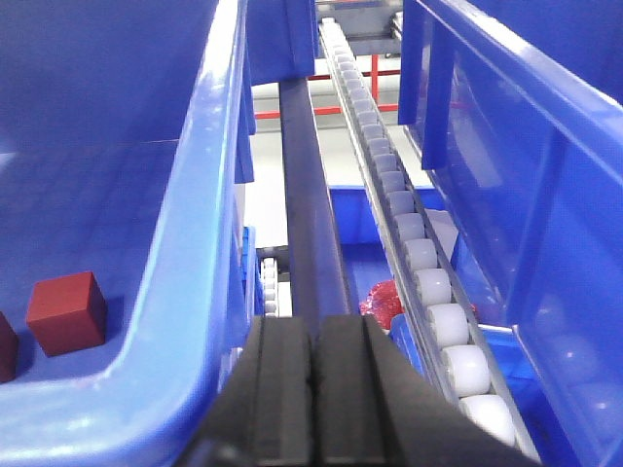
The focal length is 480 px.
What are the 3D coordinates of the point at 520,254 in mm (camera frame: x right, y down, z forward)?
(115, 21, 270)

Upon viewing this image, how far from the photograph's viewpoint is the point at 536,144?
0.862 feet

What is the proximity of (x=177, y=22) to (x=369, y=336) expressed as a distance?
0.459 m

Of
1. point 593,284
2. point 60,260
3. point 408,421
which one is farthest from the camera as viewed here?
point 60,260

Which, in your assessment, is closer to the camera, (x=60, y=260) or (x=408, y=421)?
(x=408, y=421)

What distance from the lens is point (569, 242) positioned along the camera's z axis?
233 mm

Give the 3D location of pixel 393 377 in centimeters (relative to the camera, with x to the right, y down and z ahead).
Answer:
(1.4, 2.7, 8.2)

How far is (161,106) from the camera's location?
1.707ft

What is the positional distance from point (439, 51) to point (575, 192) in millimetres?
204

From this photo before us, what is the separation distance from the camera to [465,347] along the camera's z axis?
31.9 cm

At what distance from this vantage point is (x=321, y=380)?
0.086 meters

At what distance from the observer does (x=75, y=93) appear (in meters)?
0.506

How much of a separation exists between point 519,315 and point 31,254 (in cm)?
36.7

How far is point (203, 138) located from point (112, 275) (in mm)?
230

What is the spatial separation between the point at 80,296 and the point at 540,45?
1.578 ft

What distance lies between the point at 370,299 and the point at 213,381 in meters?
0.974

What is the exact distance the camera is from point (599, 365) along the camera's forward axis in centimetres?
22.4

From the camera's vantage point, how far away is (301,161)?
18.07 inches

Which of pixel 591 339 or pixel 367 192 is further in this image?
pixel 367 192

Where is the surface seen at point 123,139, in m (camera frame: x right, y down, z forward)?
(-0.209, -0.086, 0.537)

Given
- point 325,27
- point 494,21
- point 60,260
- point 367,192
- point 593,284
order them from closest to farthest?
point 593,284, point 494,21, point 60,260, point 367,192, point 325,27

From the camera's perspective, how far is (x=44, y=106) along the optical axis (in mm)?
511
